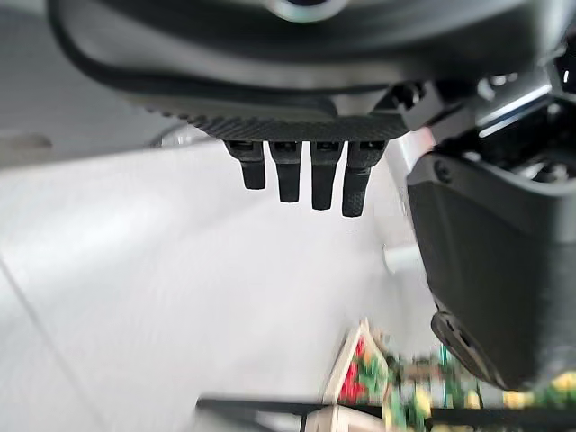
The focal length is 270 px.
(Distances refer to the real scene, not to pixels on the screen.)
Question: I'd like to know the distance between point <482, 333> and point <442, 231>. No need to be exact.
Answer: The distance of point <482, 333> from point <442, 231> is about 0.03 meters.

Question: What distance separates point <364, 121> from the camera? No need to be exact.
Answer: In this image, the depth of point <364, 121> is roughly 0.07 meters.

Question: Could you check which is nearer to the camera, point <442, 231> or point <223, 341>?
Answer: In this photo, of point <442, 231> and point <223, 341>, the one closer to the camera is point <442, 231>.

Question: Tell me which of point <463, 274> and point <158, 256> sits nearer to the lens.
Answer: Depth-wise, of point <463, 274> and point <158, 256>, the nearer is point <463, 274>.

